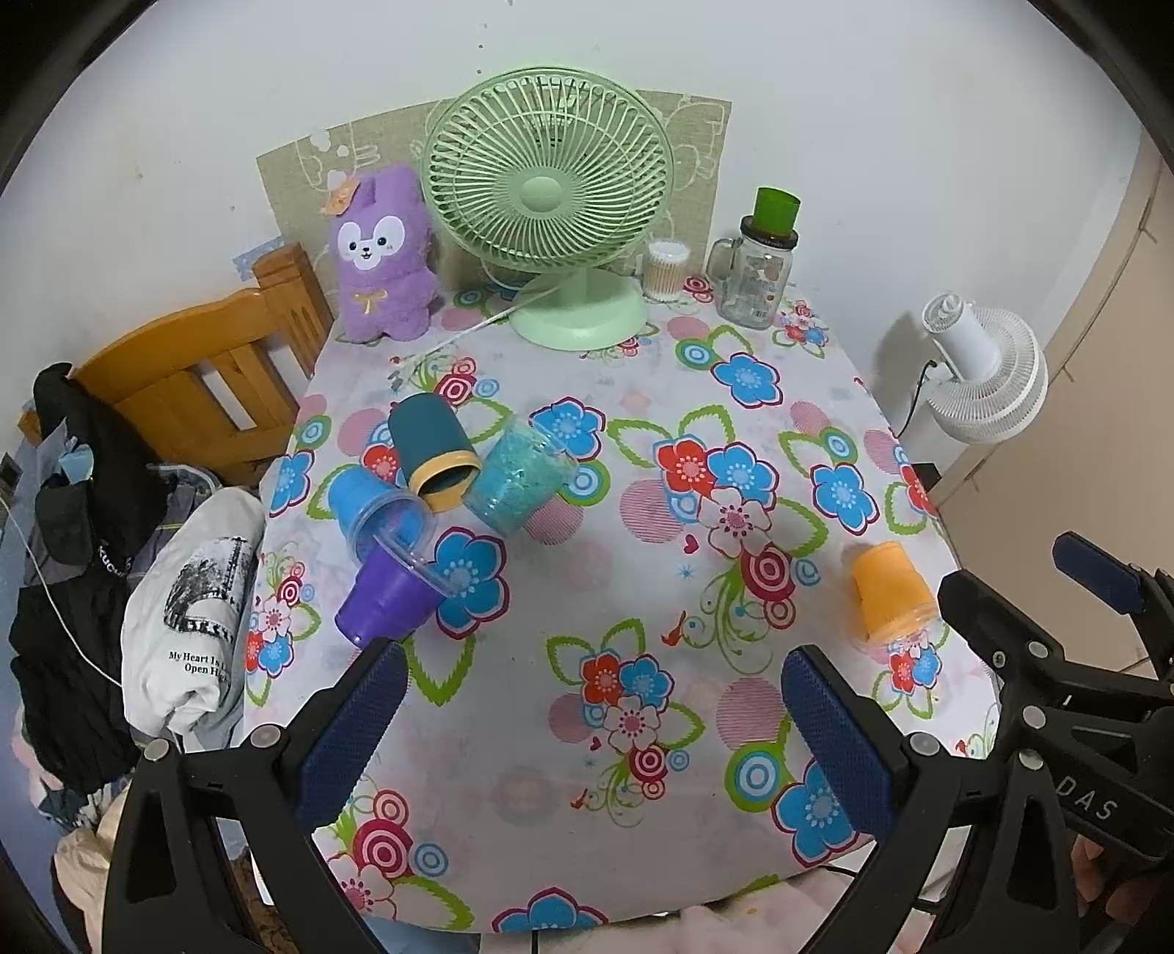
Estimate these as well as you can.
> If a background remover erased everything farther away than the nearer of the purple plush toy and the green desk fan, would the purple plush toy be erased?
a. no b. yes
b
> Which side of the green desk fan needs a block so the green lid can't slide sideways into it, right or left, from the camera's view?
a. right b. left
a
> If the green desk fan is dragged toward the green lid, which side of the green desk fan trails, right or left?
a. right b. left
b
